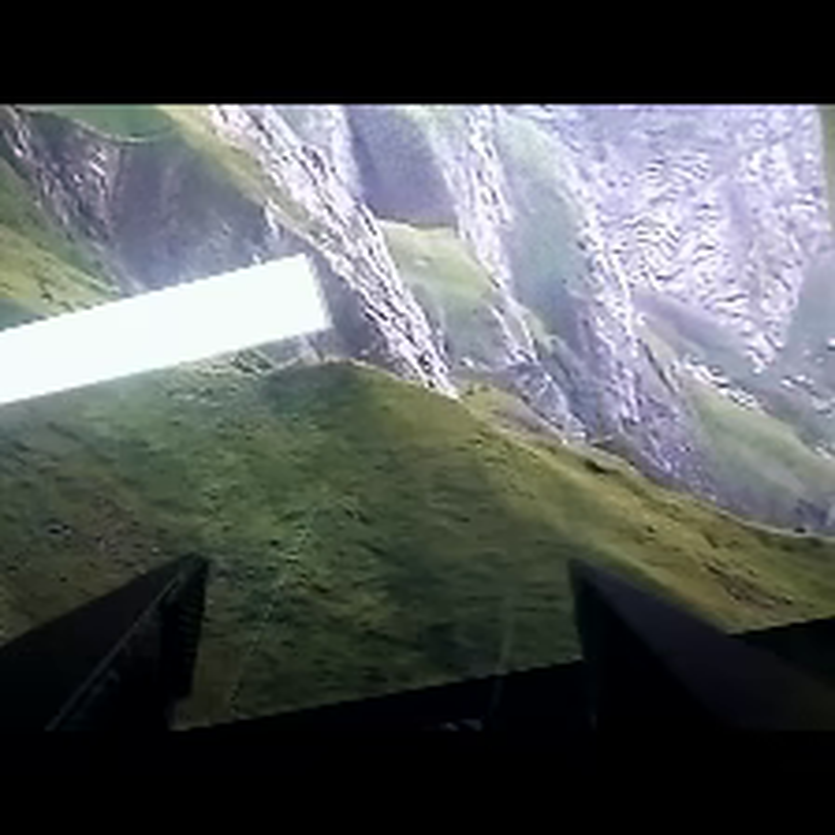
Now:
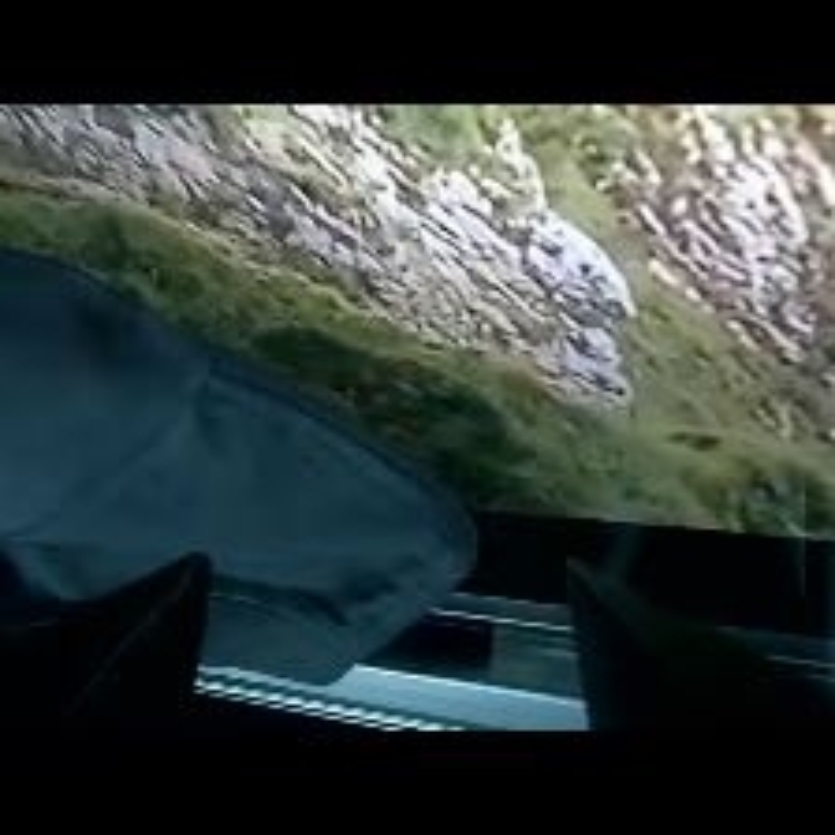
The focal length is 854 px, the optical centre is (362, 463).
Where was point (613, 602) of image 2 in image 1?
on the gripper
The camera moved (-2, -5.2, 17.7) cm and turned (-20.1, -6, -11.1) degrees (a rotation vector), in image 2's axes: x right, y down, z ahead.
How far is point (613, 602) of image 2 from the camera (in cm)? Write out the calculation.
Match in image 1: it moves with the camera, so can't triangulate
Estimated depth: about 14.1 cm
